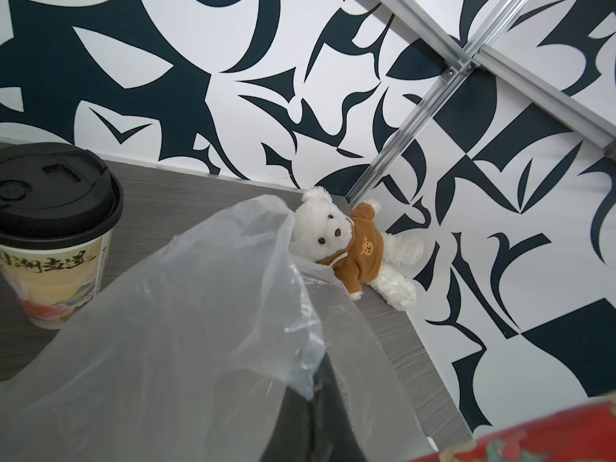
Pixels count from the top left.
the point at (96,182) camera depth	20.2 centimeters.
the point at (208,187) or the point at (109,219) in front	The point at (109,219).
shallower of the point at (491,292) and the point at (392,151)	The point at (491,292).
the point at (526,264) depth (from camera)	49.7 centimeters.
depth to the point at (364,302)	56.8 centimeters.
